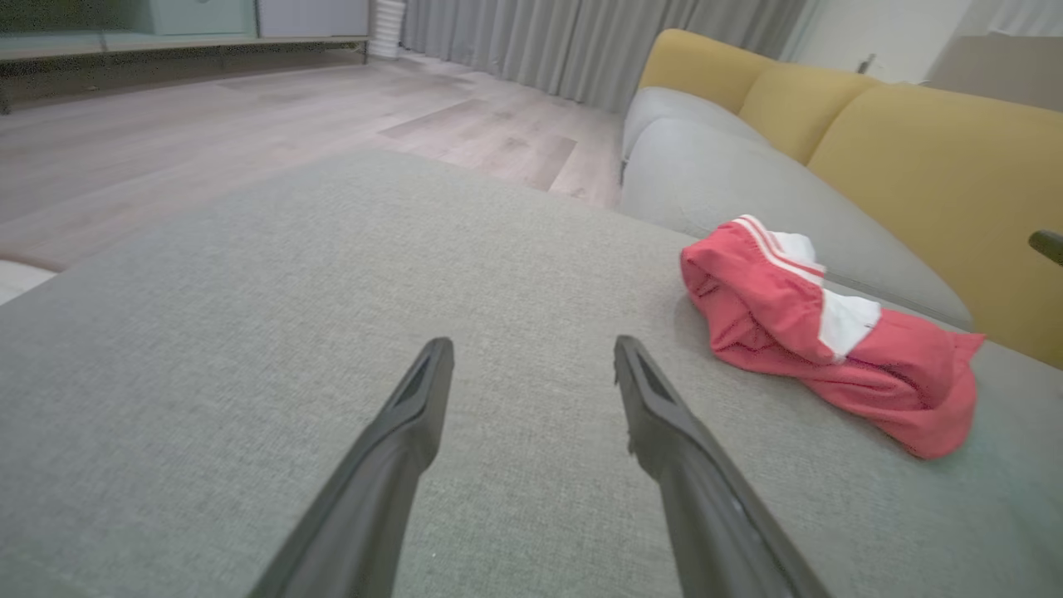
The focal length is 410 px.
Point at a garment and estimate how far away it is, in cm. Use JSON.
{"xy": [747, 316], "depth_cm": 25.9}
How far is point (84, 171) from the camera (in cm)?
93.6
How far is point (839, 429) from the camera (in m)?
0.245
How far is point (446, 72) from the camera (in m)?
3.076
